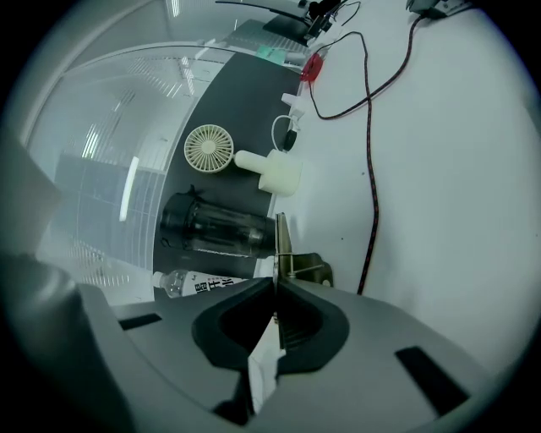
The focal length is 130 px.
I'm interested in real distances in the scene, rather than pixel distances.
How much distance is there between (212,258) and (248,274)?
9.0 centimetres

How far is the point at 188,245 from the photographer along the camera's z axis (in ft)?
0.53

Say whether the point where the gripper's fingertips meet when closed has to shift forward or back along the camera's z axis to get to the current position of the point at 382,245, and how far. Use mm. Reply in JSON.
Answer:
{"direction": "back", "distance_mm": 34}

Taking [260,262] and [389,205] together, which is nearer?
[389,205]

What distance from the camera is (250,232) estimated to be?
189 millimetres

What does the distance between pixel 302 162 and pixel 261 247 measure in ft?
0.54

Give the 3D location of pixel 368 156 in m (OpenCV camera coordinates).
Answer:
(0.085, -0.052, 0.093)

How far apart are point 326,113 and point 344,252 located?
0.700 feet

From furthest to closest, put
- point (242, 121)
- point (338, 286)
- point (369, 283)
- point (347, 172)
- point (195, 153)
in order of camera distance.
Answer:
1. point (242, 121)
2. point (195, 153)
3. point (347, 172)
4. point (338, 286)
5. point (369, 283)

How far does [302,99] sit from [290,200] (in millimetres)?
290

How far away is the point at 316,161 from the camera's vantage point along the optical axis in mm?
177

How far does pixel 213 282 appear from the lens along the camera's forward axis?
20.2cm

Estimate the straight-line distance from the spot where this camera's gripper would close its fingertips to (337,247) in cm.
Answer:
7.2

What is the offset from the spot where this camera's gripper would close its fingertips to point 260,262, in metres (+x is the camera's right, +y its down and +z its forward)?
(-0.022, 0.058, 0.179)

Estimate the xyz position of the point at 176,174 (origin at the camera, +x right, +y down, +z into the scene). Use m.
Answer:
(-0.198, -0.083, 0.218)

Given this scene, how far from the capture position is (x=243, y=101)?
0.25 m

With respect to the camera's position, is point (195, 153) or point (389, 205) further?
point (195, 153)

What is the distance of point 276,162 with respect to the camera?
0.21 metres

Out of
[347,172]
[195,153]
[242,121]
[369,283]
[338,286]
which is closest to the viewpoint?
[369,283]

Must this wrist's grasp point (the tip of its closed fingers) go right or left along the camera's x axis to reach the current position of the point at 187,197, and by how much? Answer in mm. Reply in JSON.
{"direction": "left", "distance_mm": 118}

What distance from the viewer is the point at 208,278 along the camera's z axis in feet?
0.67

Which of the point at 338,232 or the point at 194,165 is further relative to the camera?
the point at 194,165

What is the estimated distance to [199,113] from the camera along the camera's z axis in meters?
0.22

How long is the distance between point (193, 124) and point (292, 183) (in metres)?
0.25

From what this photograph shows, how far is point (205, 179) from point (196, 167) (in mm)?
47

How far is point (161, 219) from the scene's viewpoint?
0.14m

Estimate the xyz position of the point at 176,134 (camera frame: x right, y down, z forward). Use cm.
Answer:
(-26.4, -21.8, 26.4)
